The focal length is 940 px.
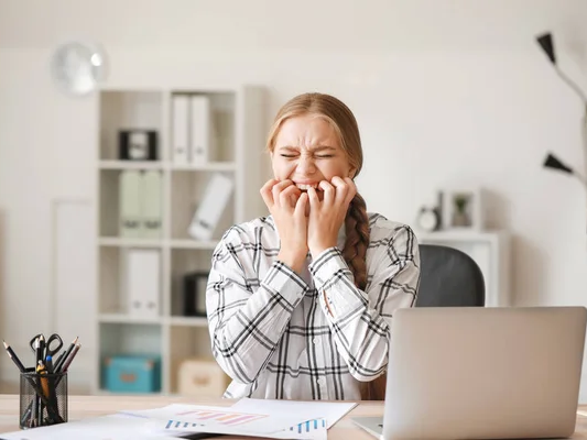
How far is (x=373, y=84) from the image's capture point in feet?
15.3

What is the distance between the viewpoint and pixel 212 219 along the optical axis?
4.55 meters

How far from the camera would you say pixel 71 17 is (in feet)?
15.7

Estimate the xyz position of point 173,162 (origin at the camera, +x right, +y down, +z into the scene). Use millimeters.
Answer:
(-578, -278, 4521)

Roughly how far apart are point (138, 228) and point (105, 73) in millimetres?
833

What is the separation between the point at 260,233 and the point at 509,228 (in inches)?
113

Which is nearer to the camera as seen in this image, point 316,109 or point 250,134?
point 316,109

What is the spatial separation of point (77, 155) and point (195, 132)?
803 millimetres

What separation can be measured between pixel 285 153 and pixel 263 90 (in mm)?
2779

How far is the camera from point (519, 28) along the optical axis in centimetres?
456

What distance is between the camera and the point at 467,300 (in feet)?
7.08

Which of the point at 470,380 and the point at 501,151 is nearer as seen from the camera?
the point at 470,380

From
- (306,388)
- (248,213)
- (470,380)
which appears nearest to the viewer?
(470,380)

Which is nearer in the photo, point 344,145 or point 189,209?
point 344,145

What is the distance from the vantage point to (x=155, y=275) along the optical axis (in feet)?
14.9

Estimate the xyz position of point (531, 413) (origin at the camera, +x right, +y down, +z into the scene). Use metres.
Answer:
(0.36, 0.30, 1.43)

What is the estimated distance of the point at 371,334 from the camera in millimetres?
1803

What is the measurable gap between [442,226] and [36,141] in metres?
2.16

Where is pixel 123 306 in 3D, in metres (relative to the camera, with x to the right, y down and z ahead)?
(-0.88, 0.45, 4.86)

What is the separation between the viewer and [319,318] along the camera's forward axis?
194 centimetres

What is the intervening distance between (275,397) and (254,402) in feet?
0.65

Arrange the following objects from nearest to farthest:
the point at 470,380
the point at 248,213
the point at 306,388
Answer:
1. the point at 470,380
2. the point at 306,388
3. the point at 248,213

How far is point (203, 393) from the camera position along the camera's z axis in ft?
14.7
